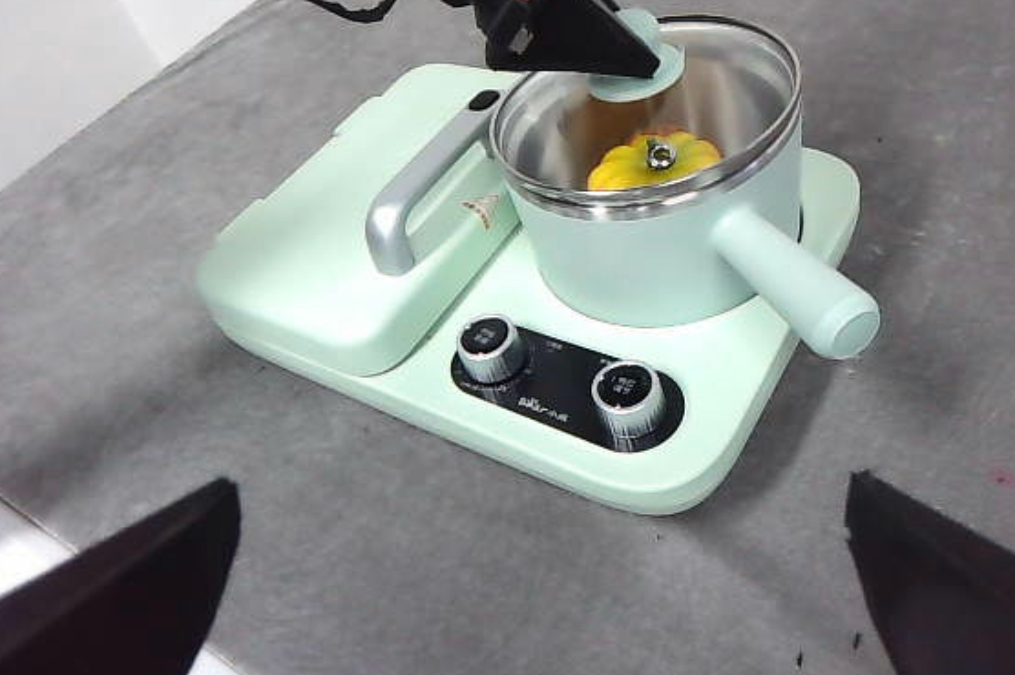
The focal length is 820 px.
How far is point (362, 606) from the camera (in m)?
0.43
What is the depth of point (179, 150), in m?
0.81
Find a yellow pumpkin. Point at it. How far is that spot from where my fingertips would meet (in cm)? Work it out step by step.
Where the fingertips would meet: at (548, 503), depth ≈ 12.3 cm
Yellow pumpkin: at (627, 166), depth ≈ 44.3 cm
Ahead = object depth - fingertip depth = 44.3 - 12.3 = 32.0 cm
Right of the fingertips ≈ 4.5 cm
Down from the fingertips ≈ -10.5 cm
Straight-line distance = √(ahead² + right² + down²) = √(32.0² + 4.5² + (-10.5)²) = 34.0 cm
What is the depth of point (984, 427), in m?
0.41
